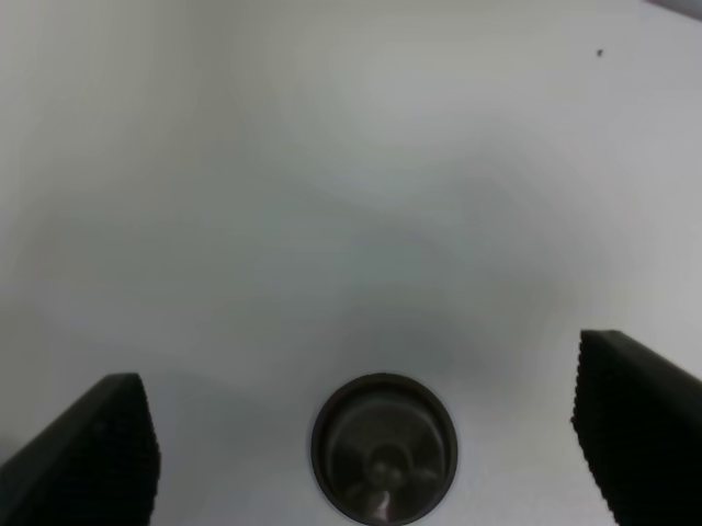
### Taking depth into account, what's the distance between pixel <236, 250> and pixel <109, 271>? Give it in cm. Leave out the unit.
3

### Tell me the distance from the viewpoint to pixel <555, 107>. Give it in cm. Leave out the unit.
18

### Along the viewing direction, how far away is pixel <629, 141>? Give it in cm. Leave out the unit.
18

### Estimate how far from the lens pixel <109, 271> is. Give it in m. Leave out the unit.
0.17

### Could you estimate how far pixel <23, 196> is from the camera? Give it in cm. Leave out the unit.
17

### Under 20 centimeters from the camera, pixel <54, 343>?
Yep.

